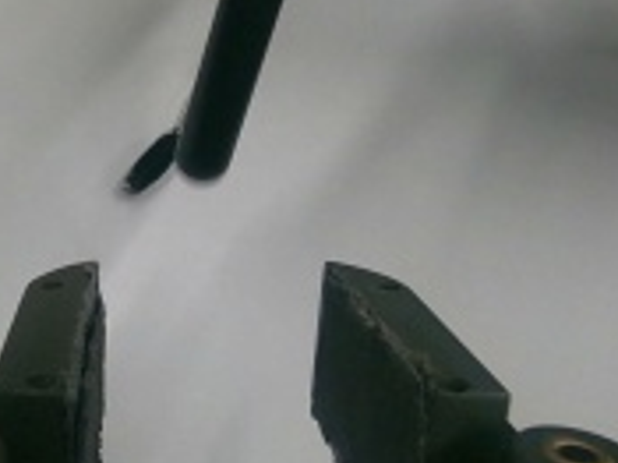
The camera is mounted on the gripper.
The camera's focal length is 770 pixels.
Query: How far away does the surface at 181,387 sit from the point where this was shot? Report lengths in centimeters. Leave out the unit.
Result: 17.3
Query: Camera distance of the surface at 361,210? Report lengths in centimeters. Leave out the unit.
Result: 22.9
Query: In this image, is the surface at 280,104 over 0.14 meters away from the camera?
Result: yes
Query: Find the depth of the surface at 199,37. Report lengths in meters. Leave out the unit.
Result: 0.252
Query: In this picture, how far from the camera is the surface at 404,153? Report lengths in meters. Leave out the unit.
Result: 0.251
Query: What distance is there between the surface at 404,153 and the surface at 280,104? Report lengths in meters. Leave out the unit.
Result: 0.041
